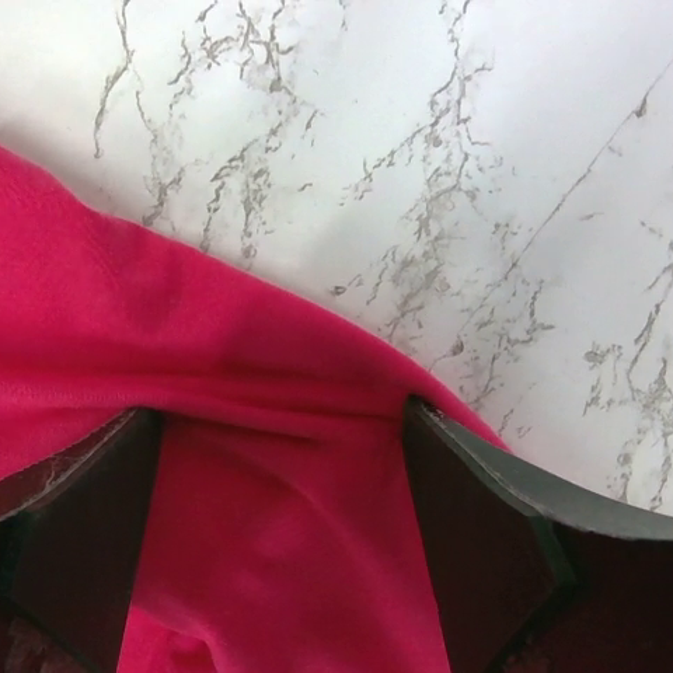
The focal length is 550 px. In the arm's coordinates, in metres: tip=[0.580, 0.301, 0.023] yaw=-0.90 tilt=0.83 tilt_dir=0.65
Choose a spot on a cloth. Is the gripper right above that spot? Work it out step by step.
Cloth: at (14, 314)
Going straight down, the gripper lands at: (280, 414)
Gap right in the picture: about -0.066 m
Gap up in the picture: about 0.027 m
Picture right, in the arm's axes = (cos(yaw), sin(yaw)) = (cos(-0.90), sin(-0.90)) = (0.622, -0.783)
Picture up, in the arm's axes = (-sin(yaw), cos(yaw)) = (0.783, 0.622)
Move = gap right * picture right + gap up * picture up = -0.066 * (0.622, -0.783) + 0.027 * (0.783, 0.622) = (-0.020, 0.068) m
New position = tip + move = (0.580, 0.301) + (-0.020, 0.068) = (0.560, 0.369) m
Length of the move = sqrt((-0.020)^2 + 0.068^2) = 0.071 m
Lined up (within 0.02 m)? 0.071 >= 0.02, so no
